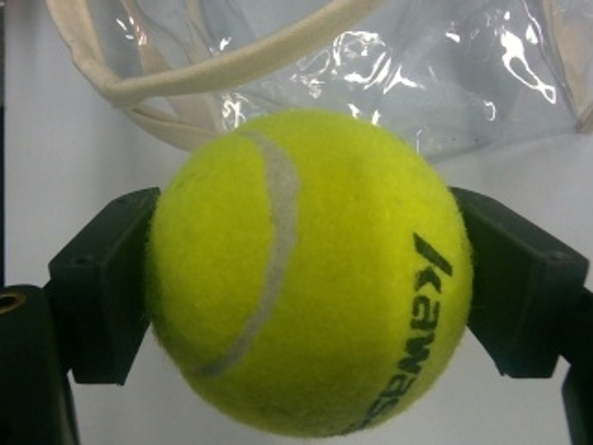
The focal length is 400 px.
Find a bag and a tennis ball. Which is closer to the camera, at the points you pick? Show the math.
Bag: pixel (471, 73), depth ≈ 27.4 cm
Tennis ball: pixel (310, 266), depth ≈ 6.6 cm
Comparison: 6.6 < 27.4
Closer: tennis ball
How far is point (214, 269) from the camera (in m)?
0.070
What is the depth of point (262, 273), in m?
0.066
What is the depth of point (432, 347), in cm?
7.3
